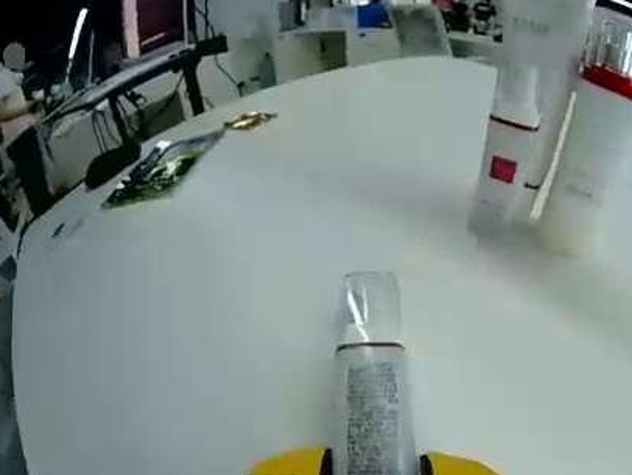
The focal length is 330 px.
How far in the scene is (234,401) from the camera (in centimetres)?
13.4

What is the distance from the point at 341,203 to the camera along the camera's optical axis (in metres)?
0.245

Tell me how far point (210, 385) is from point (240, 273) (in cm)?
7.5

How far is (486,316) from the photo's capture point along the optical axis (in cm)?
14.8

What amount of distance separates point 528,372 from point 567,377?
22 mm

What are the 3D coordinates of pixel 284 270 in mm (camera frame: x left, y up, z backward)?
(19, -19, -196)

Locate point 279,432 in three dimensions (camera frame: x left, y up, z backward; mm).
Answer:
(18, -79, -120)

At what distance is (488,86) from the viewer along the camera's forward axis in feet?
1.838

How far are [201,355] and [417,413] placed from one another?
0.110 metres

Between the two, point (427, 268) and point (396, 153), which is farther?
point (396, 153)

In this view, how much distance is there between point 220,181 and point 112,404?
0.716ft

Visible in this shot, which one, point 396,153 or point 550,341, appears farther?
point 396,153

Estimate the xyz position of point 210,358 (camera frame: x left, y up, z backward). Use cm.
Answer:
(5.5, -5.9, -15.4)

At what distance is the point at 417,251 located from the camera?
0.632ft

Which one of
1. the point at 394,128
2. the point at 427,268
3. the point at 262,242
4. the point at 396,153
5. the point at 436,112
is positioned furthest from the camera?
the point at 436,112

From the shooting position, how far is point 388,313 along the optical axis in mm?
124

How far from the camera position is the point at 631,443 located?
0.075 m

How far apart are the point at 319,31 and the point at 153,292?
367.7 centimetres

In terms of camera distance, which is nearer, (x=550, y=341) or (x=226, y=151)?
(x=550, y=341)

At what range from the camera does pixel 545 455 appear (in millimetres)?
88

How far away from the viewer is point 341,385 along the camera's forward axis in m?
0.103

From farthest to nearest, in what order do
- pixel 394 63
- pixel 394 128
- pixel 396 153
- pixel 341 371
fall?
pixel 394 63
pixel 394 128
pixel 396 153
pixel 341 371

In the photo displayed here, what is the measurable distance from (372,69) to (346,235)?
632 mm
